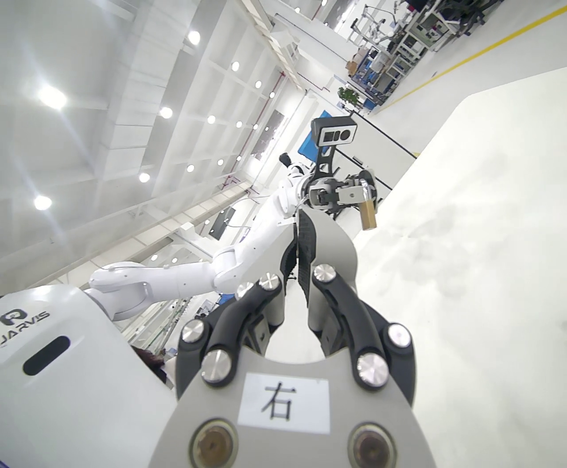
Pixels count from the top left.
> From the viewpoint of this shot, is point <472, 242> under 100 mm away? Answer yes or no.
no
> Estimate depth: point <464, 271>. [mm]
259 mm.
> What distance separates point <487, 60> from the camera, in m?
Approximately 2.030 m.
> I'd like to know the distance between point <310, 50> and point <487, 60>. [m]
About 4.032 m.
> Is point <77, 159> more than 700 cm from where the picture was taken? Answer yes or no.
no
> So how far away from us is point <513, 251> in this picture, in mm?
The camera is 212 mm from point <513, 251>.
